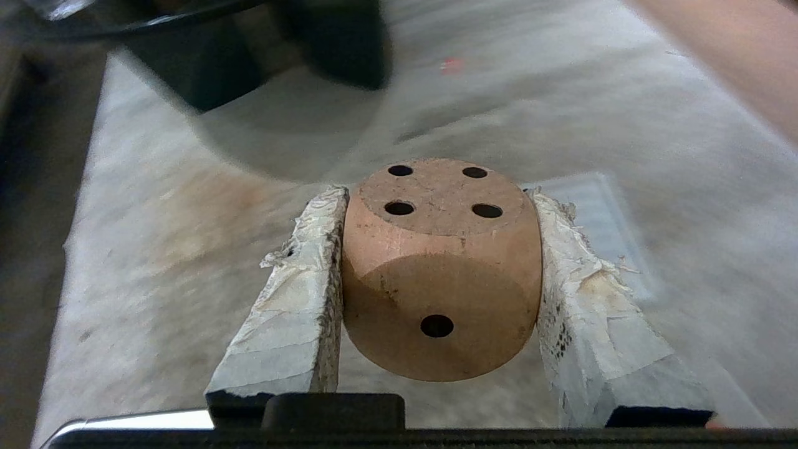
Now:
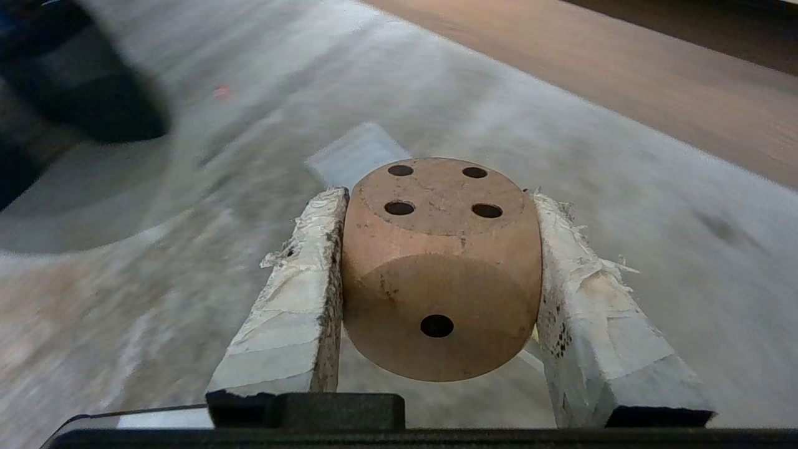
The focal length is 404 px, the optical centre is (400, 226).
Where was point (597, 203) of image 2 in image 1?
[718, 204]
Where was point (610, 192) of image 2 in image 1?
[735, 193]
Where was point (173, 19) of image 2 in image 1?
out of view
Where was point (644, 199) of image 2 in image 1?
[779, 206]
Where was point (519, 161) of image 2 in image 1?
[630, 149]
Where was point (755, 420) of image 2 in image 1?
out of view
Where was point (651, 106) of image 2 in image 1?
out of view
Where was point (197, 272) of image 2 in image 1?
hidden
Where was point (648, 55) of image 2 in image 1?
out of view
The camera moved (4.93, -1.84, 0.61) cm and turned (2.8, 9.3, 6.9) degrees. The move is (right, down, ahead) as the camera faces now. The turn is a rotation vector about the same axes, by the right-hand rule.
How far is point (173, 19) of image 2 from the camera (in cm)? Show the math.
In image 1: out of view, so can't triangulate
Depth ≈ 136.9 cm
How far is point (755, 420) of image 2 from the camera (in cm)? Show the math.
In image 1: out of view, so can't triangulate
Depth ≈ 55.9 cm
